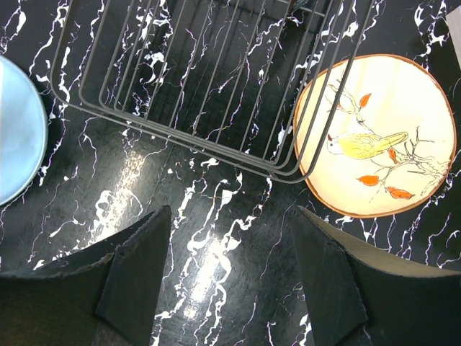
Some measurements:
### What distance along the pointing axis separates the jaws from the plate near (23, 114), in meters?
0.211 m.

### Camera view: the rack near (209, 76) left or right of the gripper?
Left.

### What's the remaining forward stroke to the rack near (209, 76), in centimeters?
25.1 cm.

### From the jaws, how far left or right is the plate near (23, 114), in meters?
0.268 m left.

